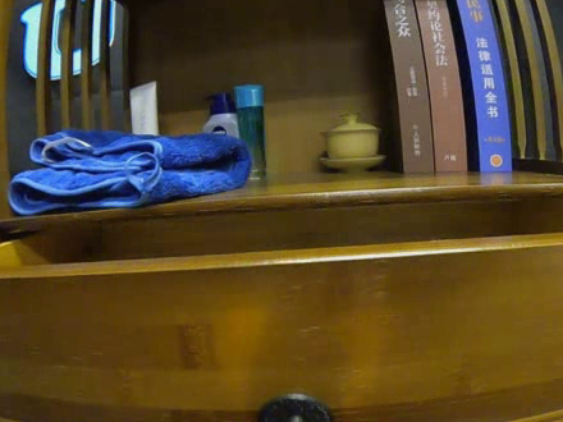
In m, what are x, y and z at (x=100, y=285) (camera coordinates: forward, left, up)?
(0.140, 0.066, -0.029)

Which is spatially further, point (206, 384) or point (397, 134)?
point (397, 134)

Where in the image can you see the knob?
[293, 418]

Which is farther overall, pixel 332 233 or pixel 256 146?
pixel 256 146

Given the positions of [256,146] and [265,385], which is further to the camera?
[256,146]

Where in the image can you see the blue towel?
(127, 169)

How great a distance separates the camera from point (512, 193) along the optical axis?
27.0cm

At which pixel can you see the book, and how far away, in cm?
(483, 77), 40.1 cm

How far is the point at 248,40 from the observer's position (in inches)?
23.46

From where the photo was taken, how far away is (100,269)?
5.63 inches

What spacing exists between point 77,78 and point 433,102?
43.4cm

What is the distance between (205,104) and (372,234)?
387mm

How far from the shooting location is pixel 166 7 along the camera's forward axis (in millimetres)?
597

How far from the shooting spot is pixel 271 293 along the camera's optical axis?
0.448 feet

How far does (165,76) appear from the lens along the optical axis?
61.5 cm

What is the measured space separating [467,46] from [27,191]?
18.51 inches

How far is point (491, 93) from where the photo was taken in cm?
40.3

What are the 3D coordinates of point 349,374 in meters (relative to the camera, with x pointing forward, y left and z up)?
(0.138, -0.024, -0.066)

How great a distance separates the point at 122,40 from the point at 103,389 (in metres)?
0.620

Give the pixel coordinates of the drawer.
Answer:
[314,333]

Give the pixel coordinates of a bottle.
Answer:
[222,117]

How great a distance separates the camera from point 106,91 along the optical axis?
1.741 feet
